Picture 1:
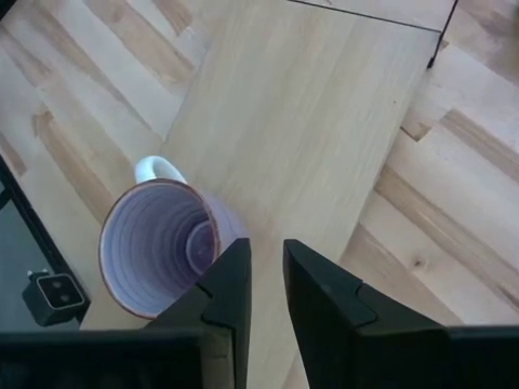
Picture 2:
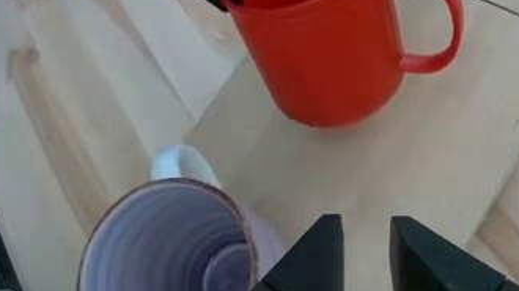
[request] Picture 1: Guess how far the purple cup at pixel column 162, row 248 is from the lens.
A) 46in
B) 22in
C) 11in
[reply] C
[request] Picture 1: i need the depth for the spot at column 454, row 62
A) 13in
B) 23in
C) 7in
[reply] A
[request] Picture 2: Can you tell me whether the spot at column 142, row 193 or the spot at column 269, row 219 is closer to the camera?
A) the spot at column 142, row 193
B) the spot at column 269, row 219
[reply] A
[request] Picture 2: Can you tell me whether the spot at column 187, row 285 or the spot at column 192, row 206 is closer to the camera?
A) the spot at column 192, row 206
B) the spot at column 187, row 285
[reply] A
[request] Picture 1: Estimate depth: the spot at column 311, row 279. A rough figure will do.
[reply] 3in
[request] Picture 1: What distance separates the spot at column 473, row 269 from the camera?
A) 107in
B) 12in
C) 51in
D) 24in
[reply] B
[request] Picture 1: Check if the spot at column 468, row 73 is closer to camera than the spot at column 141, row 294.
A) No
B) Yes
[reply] A
